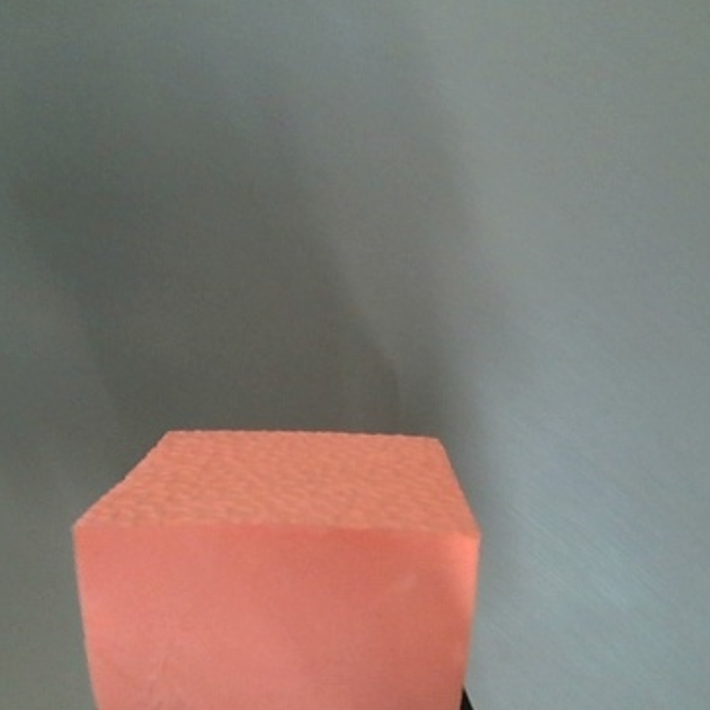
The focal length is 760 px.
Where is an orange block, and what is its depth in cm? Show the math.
Location: (279, 582)
Edges: (88, 653), (465, 653)
Apparent size = 465 − 88 = 377 px
Actual size ≈ 5.5 cm
Distance = focal length × actual size / apparent size = 760 × 5.5 / 377 = 11.1 cm
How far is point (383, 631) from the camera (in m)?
0.108
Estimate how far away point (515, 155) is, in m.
0.193
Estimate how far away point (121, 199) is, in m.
0.203
